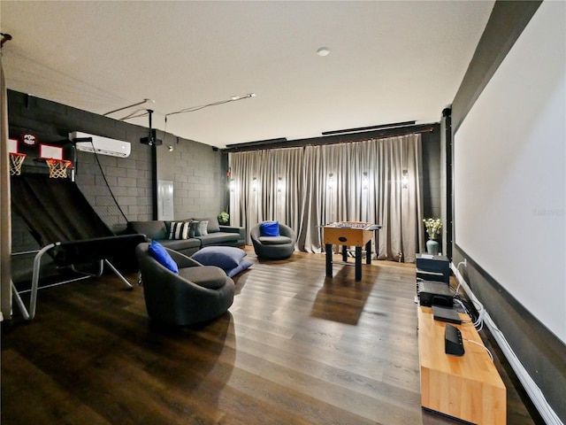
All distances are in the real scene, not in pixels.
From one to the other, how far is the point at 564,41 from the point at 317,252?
16.9 ft

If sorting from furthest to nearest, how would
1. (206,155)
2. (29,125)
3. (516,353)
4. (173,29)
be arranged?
(206,155) > (29,125) > (173,29) > (516,353)

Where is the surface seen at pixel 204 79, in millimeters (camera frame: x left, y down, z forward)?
(989, -1682, 3076)

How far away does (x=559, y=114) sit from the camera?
1.06m

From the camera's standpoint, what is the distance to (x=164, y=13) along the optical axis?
2016mm

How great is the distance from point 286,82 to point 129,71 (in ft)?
6.20

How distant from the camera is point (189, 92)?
3.44m

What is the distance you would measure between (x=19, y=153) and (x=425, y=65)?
5261 millimetres

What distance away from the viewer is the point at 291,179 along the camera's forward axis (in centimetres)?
621

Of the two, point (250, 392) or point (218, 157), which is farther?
point (218, 157)

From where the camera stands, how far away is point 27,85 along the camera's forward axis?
10.6 feet

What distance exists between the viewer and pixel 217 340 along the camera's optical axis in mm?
2152

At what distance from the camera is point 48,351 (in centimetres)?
198

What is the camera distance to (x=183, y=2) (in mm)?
1896

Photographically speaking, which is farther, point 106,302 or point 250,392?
point 106,302

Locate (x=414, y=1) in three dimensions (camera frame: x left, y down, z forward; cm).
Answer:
(-102, -163, 188)

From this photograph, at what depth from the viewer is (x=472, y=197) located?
2473 millimetres

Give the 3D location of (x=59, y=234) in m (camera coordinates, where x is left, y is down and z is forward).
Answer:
(2.69, 0.26, 2.93)

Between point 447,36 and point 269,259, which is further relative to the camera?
point 269,259

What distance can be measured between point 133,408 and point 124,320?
133 cm

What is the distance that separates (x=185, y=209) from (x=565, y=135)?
6207 mm

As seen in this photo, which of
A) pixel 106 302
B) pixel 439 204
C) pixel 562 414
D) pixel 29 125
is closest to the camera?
pixel 562 414

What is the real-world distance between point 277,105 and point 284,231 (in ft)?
9.16
